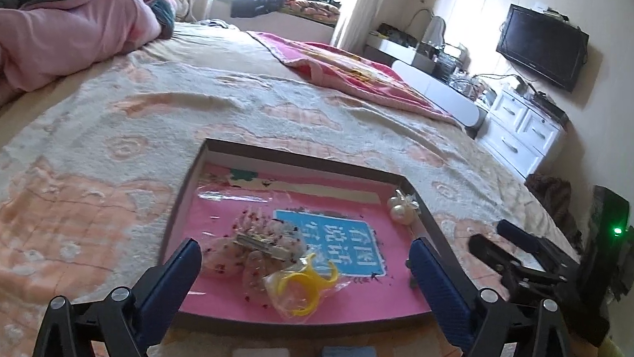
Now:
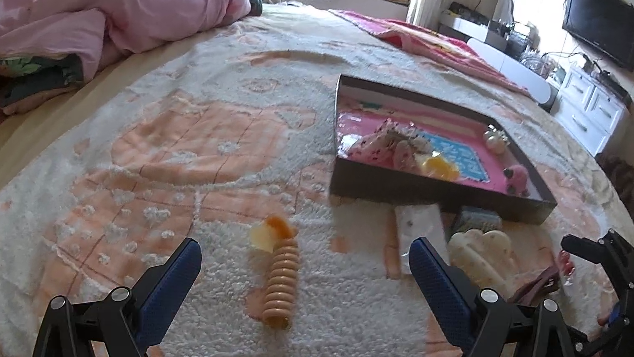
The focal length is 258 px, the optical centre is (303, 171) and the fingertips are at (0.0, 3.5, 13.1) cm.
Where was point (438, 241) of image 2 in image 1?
out of view
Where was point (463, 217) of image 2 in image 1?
out of view
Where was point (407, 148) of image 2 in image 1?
[261, 261]
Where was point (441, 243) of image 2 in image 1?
out of view
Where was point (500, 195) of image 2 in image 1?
[380, 320]
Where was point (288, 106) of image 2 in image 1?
[144, 182]
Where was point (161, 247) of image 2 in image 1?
out of view
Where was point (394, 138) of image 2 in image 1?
[245, 247]
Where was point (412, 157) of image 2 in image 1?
[265, 278]
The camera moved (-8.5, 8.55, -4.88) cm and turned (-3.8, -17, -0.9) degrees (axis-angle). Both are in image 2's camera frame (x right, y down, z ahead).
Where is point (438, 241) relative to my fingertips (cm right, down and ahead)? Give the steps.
In image 1: out of view, so can't triangulate
Estimated depth: about 17.7 cm
Right of the camera: about 10.6 cm
Down from the camera: about 5.5 cm
From the fingertips = (right, down, depth) - fingertips = (10.6, 5.5, 17.7) - (0.0, 3.5, 13.1) = (10.6, 2.0, 4.6) cm
Between the fingers? no
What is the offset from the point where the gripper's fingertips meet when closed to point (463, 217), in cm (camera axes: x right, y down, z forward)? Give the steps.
In image 1: out of view, so can't triangulate
Estimated depth: about 18.6 cm
Right of the camera: about 13.6 cm
Down from the camera: about 3.9 cm
From the fingertips = (right, down, depth) - fingertips = (13.6, 3.9, 18.6) - (0.0, 3.5, 13.1) = (13.6, 0.4, 5.5) cm
Between the fingers? no
